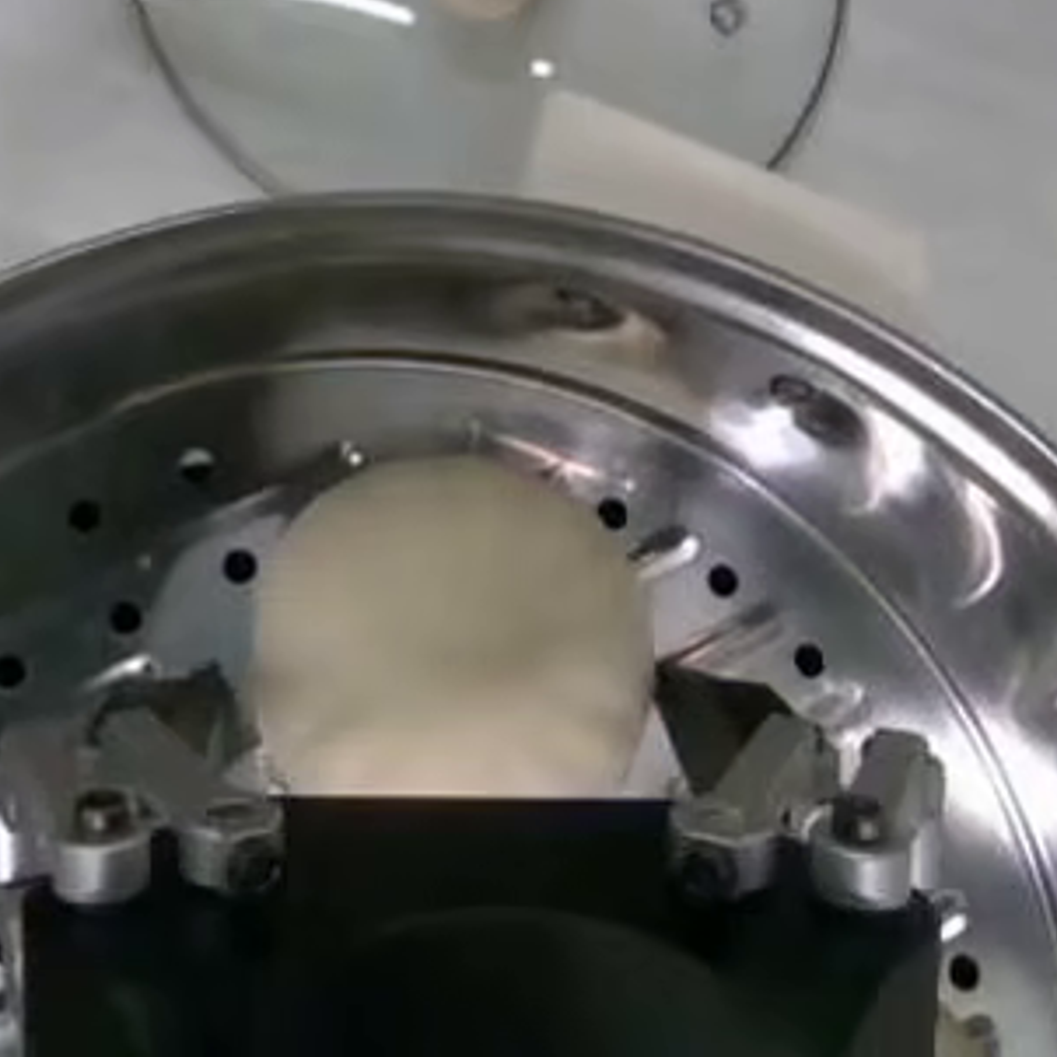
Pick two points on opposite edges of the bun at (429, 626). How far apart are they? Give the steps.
Actual size ≈ 7.3 cm
Opposite edges: (253, 626), (649, 626)
Size in pixels = 649 - 253 = 396 px
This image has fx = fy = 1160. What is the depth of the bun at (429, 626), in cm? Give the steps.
Distance from the camera = focal length × actual size / size in pixels = 1160 × 7.3 / 396 = 21.4 cm
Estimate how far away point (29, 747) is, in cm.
16.7
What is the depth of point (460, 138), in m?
0.43
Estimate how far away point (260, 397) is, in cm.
23.5
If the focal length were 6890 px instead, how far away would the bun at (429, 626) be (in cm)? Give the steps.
Distance from the camera = focal length × actual size / size in pixels = 6890 × 7.3 / 396 = 127.0 cm
